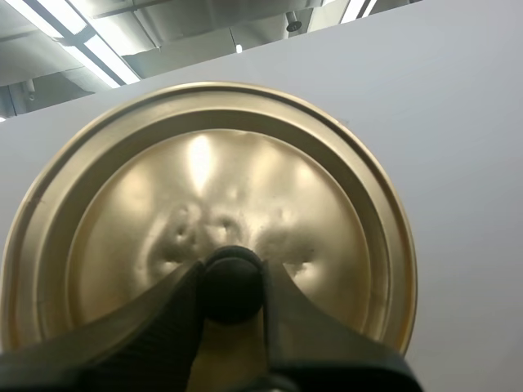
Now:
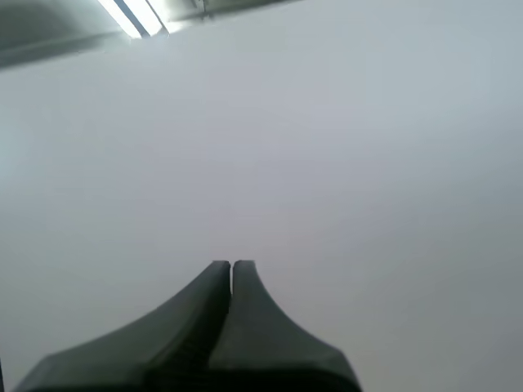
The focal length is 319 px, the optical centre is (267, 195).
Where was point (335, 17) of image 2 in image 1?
[287, 75]
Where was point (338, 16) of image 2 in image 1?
[291, 73]
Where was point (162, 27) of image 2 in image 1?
[87, 24]
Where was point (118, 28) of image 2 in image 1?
[34, 27]
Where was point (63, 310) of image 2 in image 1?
out of view
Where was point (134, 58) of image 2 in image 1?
[54, 134]
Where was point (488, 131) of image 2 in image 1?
[455, 192]
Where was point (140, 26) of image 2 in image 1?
[61, 25]
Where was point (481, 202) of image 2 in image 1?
[454, 265]
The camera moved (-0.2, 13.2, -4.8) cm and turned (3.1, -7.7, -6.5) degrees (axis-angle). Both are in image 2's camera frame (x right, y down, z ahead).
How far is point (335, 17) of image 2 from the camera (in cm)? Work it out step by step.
Match in image 1: (287, 75)
Lens distortion: small
Corrected for the turn = (287, 75) rotated by (-3.1, 7.7, 6.5) degrees = (342, 98)
Disparity in y = 98 - 17 = 81 px
Pixels from centre = 98 - 195 = -97 px
Depth = (focal length · move down - pixels from centre · move ahead) / disparity = (319 · 13.2 - (-97) · (-4.8)) / 81 = (4210.8 - 465.6) / 81 = 3745.2 / 81 = 46.2 cm
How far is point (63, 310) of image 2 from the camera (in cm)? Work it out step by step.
Match in image 1: out of view, so can't triangulate
Depth by eye ≈ 48.7 cm
